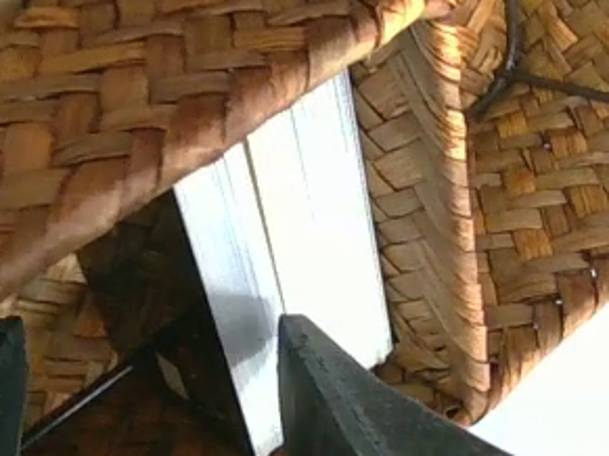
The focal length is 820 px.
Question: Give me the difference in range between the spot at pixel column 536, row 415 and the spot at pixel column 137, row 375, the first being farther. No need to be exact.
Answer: 145 millimetres

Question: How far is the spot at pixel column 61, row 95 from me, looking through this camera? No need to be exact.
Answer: 120 millimetres

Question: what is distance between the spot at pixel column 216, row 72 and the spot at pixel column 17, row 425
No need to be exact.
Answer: 68 millimetres

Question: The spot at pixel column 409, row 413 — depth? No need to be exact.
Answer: 99 millimetres

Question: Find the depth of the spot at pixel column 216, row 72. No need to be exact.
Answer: 114 millimetres

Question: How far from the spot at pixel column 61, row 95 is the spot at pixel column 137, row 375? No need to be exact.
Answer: 88 millimetres

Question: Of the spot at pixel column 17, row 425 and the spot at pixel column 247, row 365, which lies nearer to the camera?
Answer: The spot at pixel column 17, row 425

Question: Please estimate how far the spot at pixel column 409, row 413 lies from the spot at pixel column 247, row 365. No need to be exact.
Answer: 61 millimetres

